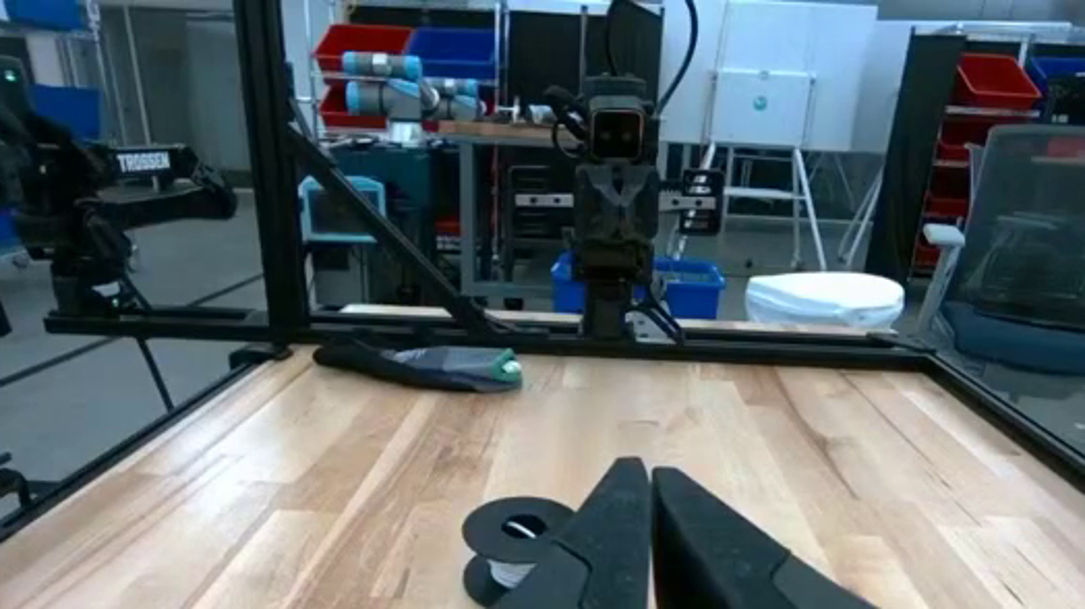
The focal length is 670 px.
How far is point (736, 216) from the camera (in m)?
5.45
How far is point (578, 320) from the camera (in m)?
0.86
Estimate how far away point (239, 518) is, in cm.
42.7
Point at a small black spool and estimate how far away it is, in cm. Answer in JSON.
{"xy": [512, 516], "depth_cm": 38.1}
